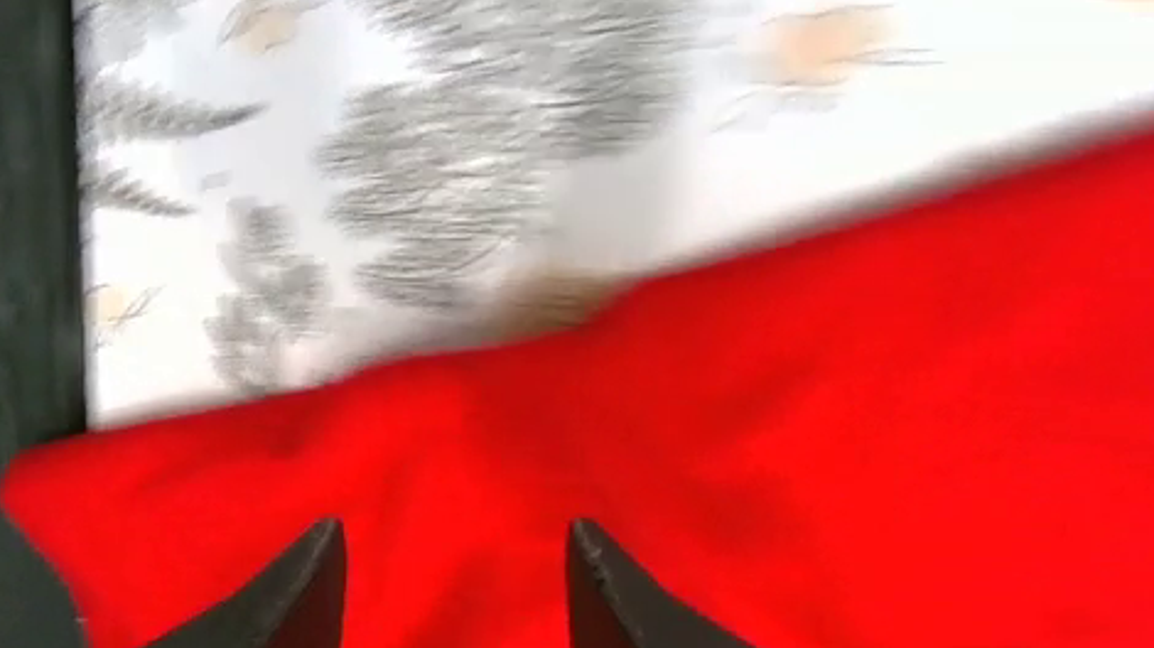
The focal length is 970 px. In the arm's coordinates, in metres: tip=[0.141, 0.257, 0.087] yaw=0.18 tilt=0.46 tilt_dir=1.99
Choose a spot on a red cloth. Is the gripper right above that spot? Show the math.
Red cloth: pixel (929, 447)
Where the gripper would land: (494, 376)
Offset right in the picture: about 0.093 m
Offset up in the picture: about -0.011 m
Picture right, in the arm's axes = (cos(yaw), sin(yaw)) = (cos(0.18), sin(0.18)) = (0.984, 0.179)
Picture up, in the arm's axes = (-sin(yaw), cos(yaw)) = (-0.179, 0.984)
Move = offset right * picture right + offset up * picture up = 0.093 * (0.984, 0.179) + (-0.011) * (-0.179, 0.984) = (0.093, 0.006) m
New position = tip + move = (0.141, 0.257) + (0.093, 0.006) = (0.234, 0.263) m
Distance to move = sqrt(0.093^2 + 0.006^2) = 0.093 m
Lined up (within 0.02 m)? 0.093 >= 0.02, so no
